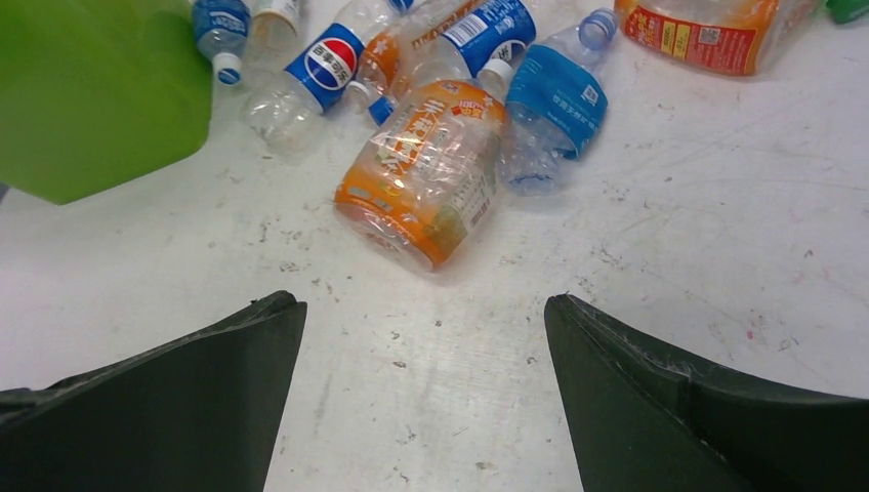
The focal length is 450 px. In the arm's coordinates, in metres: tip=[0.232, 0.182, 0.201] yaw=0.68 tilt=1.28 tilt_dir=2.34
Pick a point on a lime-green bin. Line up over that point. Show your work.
Lime-green bin: pixel (107, 72)
Going straight down, the gripper lands at: (499, 371)
Error right in the image ~ -0.331 m
Error up in the image ~ 0.261 m
Image right, in the arm's axes = (cos(yaw), sin(yaw)) = (cos(0.68), sin(0.68)) = (0.778, 0.629)
Image up, in the arm's axes = (-sin(yaw), cos(yaw)) = (-0.629, 0.778)
Move = error right * image right + error up * image up = -0.331 * (0.778, 0.629) + 0.261 * (-0.629, 0.778) = (-0.422, -0.005) m
Goal = tip + move = (0.232, 0.182) + (-0.422, -0.005) = (-0.190, 0.177) m
Distance to move = sqrt((-0.422)**2 + (-0.005)**2) = 0.422 m
Already lined up (within 0.02 m)? 0.422 >= 0.02, so no
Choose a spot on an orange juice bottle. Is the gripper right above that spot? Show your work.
Orange juice bottle: pixel (414, 195)
Going straight down, the gripper lands at: (499, 371)
Error right in the image ~ -0.049 m
Error up in the image ~ 0.122 m
Image right, in the arm's axes = (cos(yaw), sin(yaw)) = (cos(0.68), sin(0.68)) = (0.778, 0.629)
Image up, in the arm's axes = (-sin(yaw), cos(yaw)) = (-0.629, 0.778)
Move = error right * image right + error up * image up = -0.049 * (0.778, 0.629) + 0.122 * (-0.629, 0.778) = (-0.115, 0.064) m
Goal = tip + move = (0.232, 0.182) + (-0.115, 0.064) = (0.117, 0.246) m
Distance to move = sqrt((-0.115)**2 + 0.064**2) = 0.132 m
Lined up (within 0.02 m)? 0.132 >= 0.02, so no
